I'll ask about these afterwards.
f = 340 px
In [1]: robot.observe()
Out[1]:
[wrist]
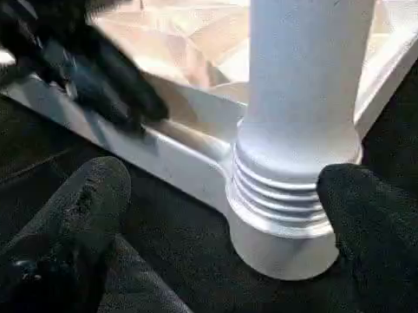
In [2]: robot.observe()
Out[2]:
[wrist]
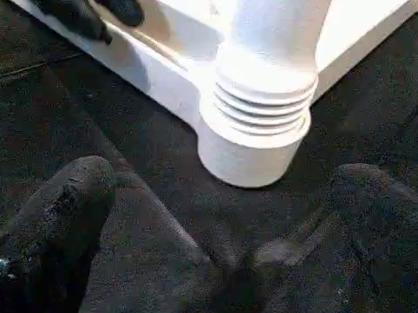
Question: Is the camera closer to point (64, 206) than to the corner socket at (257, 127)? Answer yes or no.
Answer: Yes.

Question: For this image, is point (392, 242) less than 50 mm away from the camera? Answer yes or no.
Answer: No.

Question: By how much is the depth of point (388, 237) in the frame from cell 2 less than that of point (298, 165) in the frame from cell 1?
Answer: 64 mm.

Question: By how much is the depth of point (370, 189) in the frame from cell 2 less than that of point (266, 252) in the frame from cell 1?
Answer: 77 mm.

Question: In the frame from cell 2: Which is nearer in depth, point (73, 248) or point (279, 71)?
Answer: Point (73, 248).

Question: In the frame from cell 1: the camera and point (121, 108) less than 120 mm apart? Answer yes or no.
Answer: No.

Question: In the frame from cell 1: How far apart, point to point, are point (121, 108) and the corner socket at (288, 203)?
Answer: 117 mm.

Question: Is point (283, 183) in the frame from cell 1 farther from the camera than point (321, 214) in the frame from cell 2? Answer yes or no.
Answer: No.

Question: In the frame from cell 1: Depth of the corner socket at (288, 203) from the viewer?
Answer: 144 mm.

